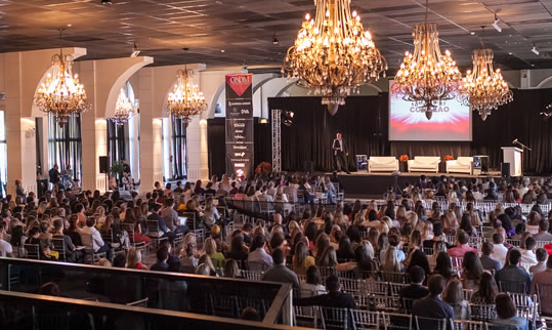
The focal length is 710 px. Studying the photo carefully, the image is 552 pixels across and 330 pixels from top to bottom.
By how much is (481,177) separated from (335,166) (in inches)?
315

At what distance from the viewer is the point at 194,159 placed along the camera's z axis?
27641 millimetres

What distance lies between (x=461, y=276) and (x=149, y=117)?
1724 cm

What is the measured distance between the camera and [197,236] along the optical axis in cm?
1460

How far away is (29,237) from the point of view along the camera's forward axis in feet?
35.4

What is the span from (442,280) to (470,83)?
936 centimetres

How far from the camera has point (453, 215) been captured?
12219mm

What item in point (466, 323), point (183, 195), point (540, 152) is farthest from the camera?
point (540, 152)

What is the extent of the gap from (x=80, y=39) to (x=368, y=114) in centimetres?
1608

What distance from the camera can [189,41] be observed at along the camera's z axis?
58.9 feet

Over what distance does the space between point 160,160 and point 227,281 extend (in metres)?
20.1

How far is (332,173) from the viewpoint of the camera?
86.3 feet

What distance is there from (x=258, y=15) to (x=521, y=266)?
7726 mm

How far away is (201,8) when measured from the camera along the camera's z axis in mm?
13085

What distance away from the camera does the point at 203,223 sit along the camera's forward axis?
1467 centimetres

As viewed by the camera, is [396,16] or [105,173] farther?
[105,173]

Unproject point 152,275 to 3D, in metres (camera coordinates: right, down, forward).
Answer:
(-0.90, 0.80, 5.11)

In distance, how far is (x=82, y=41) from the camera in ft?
56.6

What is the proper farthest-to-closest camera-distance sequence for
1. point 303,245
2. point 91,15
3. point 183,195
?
point 183,195
point 91,15
point 303,245

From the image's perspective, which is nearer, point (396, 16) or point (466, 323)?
point (466, 323)

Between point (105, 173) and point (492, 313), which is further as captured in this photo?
point (105, 173)

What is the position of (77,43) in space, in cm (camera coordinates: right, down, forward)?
(-497, -304, 1759)

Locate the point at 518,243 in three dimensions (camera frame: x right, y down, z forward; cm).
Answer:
(381, 123, 1121)
